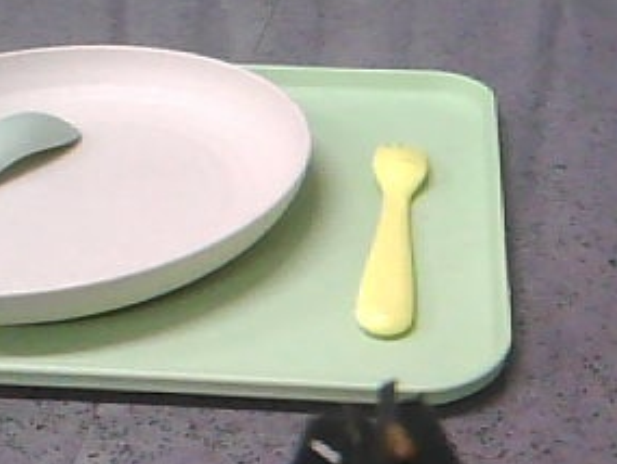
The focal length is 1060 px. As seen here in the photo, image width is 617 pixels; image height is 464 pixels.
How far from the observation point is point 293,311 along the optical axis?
1.339ft

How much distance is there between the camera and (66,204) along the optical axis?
1.554 ft

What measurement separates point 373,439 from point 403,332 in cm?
29.0

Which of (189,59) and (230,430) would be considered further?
(189,59)

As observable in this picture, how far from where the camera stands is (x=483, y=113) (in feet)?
1.764

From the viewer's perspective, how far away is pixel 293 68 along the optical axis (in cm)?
58.1

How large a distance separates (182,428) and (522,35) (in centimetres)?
38.4

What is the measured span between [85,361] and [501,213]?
7.07 inches

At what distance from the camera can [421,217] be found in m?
0.462

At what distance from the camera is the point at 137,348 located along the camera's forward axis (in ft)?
1.283

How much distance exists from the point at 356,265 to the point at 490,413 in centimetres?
9.7

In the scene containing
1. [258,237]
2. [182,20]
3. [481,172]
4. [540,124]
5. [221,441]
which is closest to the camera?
[221,441]

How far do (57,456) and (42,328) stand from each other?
0.067m

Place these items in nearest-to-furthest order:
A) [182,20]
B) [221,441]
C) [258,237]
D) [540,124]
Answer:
[221,441], [258,237], [540,124], [182,20]

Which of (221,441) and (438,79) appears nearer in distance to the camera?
(221,441)

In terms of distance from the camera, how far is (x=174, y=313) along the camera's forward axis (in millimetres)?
409

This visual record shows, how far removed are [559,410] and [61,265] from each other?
0.204 m

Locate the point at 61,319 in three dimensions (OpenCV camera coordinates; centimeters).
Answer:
(-9.2, 3.3, 40.6)

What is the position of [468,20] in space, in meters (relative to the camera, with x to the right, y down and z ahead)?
(0.102, -0.134, 0.670)

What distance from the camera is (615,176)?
0.494 m

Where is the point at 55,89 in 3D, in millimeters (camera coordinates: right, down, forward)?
(-130, -73, 552)

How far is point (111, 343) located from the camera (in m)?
0.394

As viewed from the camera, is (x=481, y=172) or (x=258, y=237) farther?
(x=481, y=172)
